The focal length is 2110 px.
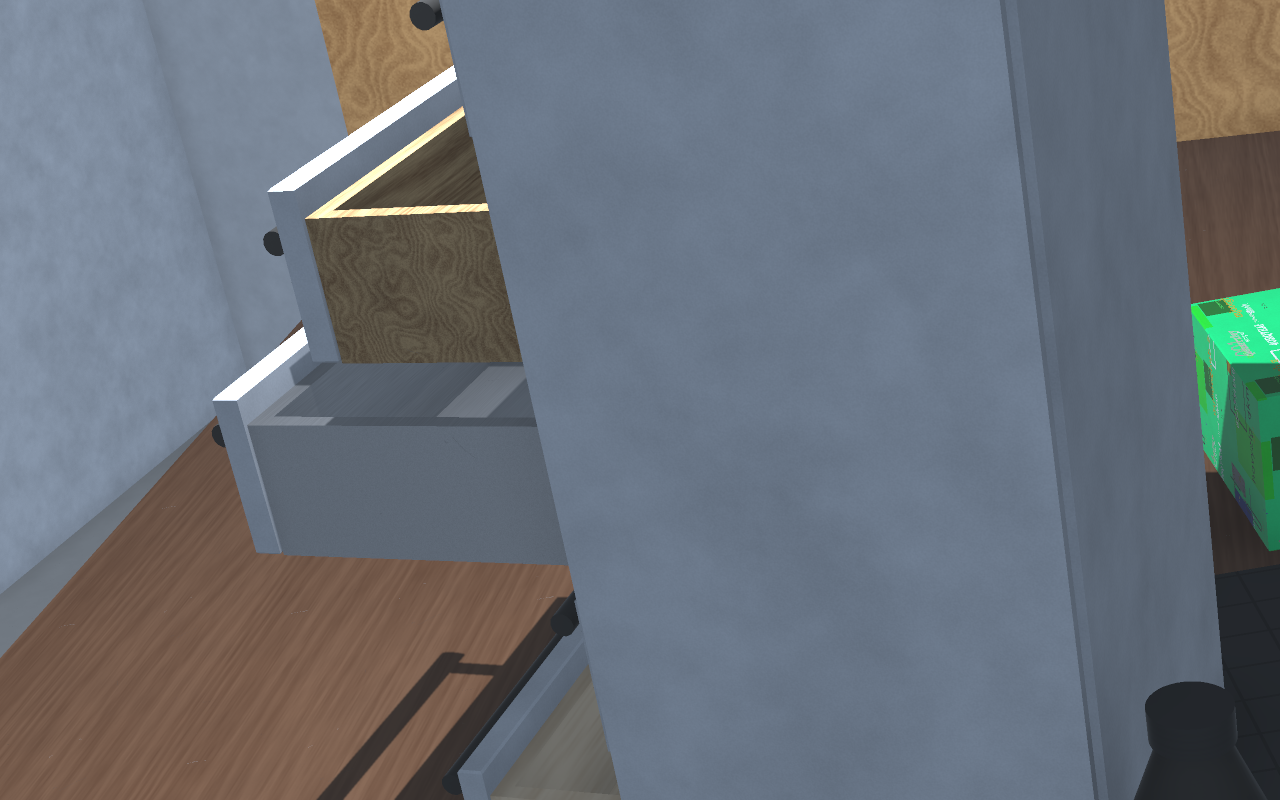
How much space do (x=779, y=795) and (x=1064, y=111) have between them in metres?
0.285

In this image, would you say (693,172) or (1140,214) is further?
(1140,214)

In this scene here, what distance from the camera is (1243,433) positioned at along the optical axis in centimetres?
111.7

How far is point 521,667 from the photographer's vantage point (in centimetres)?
114.2

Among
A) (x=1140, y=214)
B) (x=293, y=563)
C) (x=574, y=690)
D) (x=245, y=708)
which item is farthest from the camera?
(x=293, y=563)

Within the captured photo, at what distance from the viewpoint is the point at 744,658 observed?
789 mm

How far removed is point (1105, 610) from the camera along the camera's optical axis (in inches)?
29.79

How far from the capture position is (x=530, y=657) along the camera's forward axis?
3.774 ft

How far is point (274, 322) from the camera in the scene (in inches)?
164.72

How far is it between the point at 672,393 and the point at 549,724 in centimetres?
24.8

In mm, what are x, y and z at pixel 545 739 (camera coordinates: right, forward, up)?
(-42, 931, -150)

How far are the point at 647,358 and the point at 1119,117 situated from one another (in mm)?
198

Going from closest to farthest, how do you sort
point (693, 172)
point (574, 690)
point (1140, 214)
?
1. point (693, 172)
2. point (1140, 214)
3. point (574, 690)

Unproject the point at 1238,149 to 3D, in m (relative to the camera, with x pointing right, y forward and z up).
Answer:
(0.476, 1.681, 0.199)

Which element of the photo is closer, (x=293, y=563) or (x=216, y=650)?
(x=216, y=650)

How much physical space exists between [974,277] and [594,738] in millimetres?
371

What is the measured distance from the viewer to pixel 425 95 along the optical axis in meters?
0.887

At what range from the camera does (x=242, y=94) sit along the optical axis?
397.3 centimetres

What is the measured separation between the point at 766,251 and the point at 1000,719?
191 mm

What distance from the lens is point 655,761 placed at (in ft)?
2.715

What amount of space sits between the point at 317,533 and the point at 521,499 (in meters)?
0.101

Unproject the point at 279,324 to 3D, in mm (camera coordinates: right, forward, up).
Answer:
(-713, 4181, 149)
